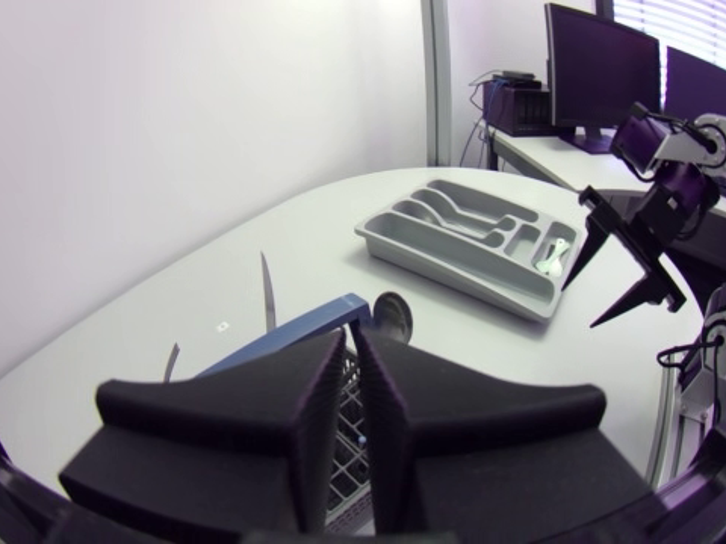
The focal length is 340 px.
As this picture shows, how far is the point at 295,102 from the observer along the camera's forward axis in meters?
0.781

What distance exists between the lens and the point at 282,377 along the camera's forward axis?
0.202ft

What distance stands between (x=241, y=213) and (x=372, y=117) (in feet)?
1.801

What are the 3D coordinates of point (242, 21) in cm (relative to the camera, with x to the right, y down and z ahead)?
(-26.3, -54.7, 57.3)

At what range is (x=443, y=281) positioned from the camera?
53.5 centimetres

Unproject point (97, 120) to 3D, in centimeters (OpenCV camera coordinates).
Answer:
(-48.0, -26.6, 43.6)

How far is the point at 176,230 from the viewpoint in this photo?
2.163 ft

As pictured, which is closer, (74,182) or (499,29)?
(74,182)

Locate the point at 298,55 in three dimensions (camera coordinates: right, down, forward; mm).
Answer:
(-158, -542, 725)

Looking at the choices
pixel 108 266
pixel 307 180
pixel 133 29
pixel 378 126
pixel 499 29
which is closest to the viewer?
pixel 133 29

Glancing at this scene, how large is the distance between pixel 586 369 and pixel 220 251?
2.285 feet

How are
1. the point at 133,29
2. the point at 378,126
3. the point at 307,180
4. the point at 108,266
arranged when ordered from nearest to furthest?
1. the point at 133,29
2. the point at 108,266
3. the point at 307,180
4. the point at 378,126

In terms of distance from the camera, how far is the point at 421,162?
136.1 centimetres

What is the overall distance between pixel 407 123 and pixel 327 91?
43.8 centimetres

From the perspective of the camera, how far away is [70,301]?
499 millimetres

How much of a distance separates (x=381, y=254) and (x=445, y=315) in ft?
0.554

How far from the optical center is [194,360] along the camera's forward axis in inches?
17.65

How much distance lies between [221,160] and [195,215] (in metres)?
0.135

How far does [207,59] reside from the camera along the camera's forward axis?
1.830 feet

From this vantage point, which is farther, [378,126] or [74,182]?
[378,126]

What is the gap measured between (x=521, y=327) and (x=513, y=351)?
50 mm

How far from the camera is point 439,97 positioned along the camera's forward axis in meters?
0.862

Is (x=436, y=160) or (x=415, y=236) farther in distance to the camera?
(x=436, y=160)
